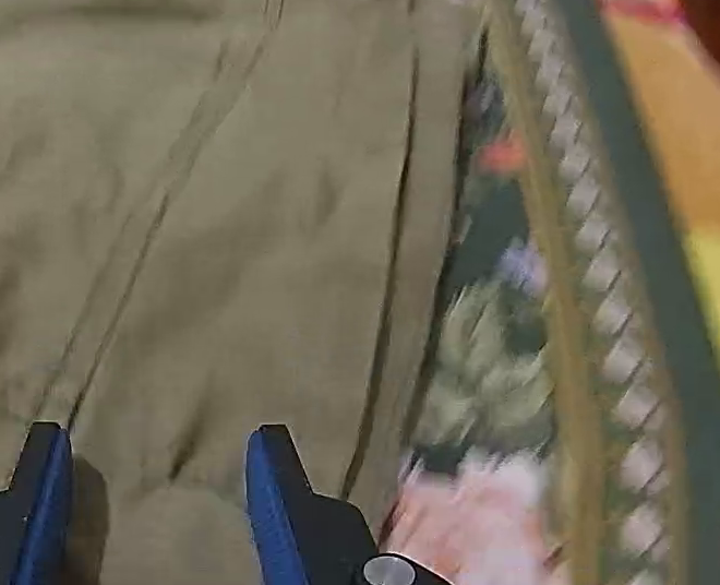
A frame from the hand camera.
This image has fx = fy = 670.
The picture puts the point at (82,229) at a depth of 15.8 centimeters.
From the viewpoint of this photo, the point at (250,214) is 17.5 centimeters away.
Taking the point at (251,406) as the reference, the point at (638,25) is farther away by 18.5 centimeters.
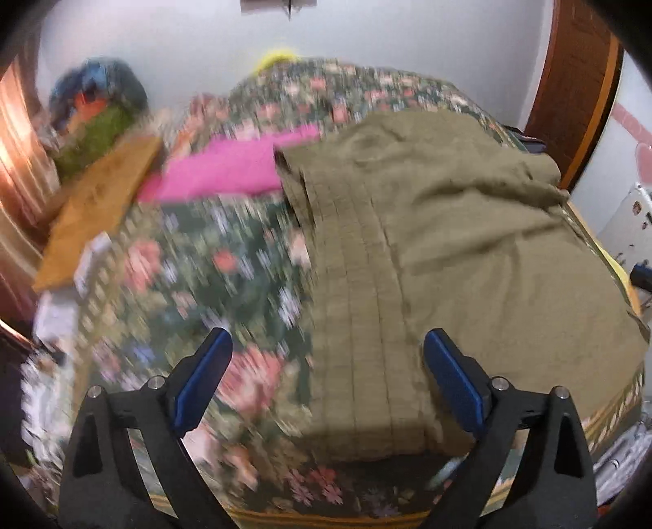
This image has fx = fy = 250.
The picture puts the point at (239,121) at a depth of 47.1 centimeters.
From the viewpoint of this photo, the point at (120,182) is 43.7 centimeters away.
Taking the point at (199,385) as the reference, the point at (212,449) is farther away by 4.7 centimeters.
